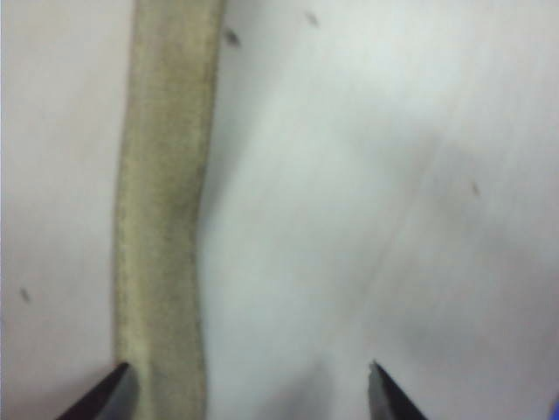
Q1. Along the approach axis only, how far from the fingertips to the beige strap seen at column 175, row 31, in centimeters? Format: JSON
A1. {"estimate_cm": 3.8}

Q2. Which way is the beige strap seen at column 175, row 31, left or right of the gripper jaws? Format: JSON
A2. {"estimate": "left"}

